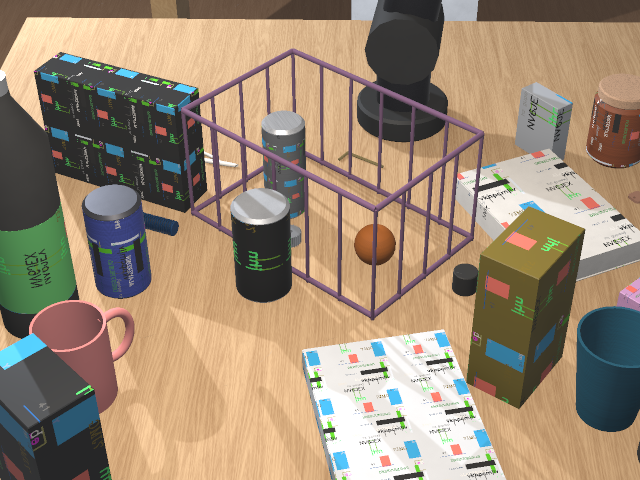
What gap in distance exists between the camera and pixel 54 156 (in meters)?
1.458

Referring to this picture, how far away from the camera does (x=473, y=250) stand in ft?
4.405

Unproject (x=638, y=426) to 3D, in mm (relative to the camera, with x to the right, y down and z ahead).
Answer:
(325, 190, 1119)

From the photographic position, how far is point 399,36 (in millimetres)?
1437

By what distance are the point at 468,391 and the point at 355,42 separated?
0.794 metres

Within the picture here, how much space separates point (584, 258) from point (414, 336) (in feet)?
0.785

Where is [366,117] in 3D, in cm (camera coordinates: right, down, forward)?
(6.5, -17.1, 153.2)

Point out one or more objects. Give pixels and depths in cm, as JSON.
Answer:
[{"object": "cup", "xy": [604, 380], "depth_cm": 106.1}, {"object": "box", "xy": [523, 305], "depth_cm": 105.7}]

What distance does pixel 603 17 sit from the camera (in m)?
3.336

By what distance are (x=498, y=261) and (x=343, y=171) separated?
452mm

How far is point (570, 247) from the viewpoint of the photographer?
42.08 inches

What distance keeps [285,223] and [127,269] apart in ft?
0.628

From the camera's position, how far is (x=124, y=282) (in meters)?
1.258

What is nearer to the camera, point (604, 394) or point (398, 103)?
point (604, 394)

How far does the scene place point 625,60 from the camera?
1705mm

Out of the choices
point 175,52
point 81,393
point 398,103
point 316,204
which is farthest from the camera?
point 175,52

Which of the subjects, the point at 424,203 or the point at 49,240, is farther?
the point at 424,203

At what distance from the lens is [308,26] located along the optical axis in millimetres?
1800
